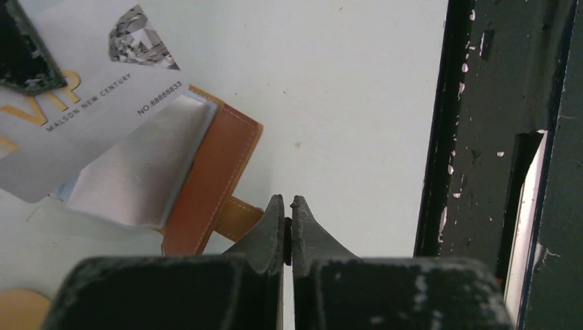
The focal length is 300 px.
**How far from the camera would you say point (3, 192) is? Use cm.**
21.6cm

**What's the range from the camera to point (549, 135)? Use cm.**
18.8cm

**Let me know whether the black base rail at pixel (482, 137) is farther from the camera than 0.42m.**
no

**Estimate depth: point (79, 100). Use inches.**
4.6in

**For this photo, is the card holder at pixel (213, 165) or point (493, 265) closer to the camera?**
the card holder at pixel (213, 165)

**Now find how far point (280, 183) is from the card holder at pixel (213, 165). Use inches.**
2.3in

